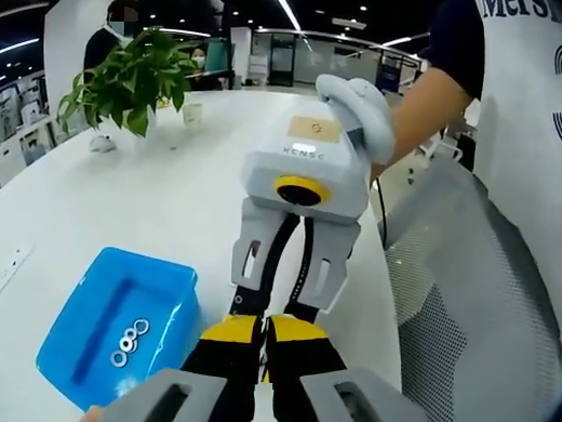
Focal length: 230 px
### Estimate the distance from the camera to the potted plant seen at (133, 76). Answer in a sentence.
It's 349 millimetres away.

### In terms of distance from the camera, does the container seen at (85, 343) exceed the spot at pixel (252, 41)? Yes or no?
no

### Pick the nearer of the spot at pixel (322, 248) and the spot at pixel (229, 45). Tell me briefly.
The spot at pixel (322, 248), I think.

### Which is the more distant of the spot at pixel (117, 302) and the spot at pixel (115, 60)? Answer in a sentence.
It would be the spot at pixel (115, 60).

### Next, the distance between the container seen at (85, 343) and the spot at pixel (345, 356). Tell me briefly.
273 millimetres

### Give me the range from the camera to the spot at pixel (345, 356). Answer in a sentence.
That's 189 millimetres.

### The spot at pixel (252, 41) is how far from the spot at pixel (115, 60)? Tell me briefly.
Straight line: 6340 millimetres.

